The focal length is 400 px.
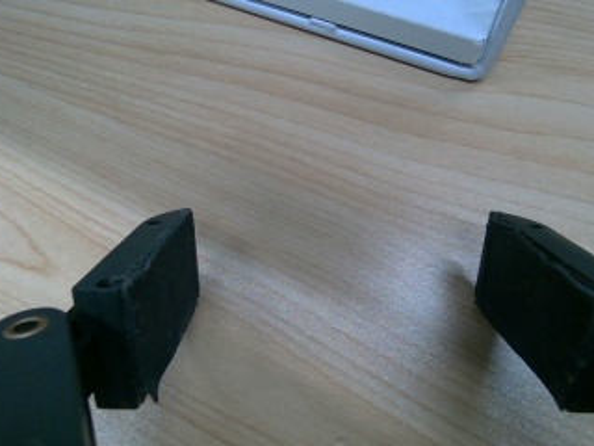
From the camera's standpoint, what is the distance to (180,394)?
0.304 feet

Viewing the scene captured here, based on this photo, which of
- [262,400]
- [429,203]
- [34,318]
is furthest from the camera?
[429,203]

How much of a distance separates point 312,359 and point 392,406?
0.021m

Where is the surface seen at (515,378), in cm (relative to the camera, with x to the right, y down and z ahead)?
(5.1, 3.6, 9.3)

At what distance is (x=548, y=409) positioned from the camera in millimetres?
89

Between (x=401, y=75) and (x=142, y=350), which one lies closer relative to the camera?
(x=142, y=350)

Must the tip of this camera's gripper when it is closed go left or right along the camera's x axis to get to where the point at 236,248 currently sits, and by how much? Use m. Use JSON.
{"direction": "left", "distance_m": 0.027}

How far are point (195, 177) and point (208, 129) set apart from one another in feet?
0.061

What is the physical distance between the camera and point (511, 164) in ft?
0.397

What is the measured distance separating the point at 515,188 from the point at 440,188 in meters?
0.022

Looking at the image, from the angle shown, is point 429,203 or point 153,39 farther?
point 153,39

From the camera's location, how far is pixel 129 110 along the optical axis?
13.3 centimetres

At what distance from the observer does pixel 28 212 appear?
4.56 inches

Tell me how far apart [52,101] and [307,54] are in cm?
8.8

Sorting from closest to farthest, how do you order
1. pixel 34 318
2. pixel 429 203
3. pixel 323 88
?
pixel 34 318, pixel 429 203, pixel 323 88

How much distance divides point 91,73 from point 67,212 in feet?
0.184

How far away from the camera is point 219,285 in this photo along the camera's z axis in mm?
105

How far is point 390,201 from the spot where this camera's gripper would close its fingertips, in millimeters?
22

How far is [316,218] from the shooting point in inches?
4.47

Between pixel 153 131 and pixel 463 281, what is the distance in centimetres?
10.3

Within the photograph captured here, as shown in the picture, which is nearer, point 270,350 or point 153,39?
point 270,350

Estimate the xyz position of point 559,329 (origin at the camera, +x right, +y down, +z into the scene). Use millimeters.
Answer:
(44, 18, 66)

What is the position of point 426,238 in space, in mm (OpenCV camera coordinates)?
(35, 4, 110)

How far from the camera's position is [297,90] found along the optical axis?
0.447ft

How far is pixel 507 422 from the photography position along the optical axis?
8.8cm

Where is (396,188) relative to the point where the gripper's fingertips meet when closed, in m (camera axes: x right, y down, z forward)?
(0.018, -0.019, 0.006)

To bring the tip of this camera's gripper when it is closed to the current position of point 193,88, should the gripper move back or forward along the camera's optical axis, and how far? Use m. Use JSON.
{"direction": "forward", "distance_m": 0.025}
